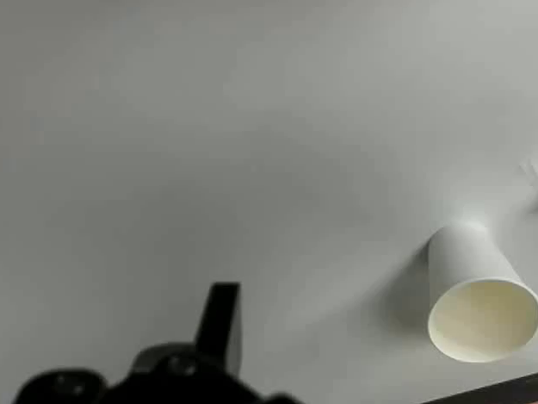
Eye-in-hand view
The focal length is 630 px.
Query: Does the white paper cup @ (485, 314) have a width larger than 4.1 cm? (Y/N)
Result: Y
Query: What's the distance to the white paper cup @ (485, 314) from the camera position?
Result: Roughly 55.7 cm
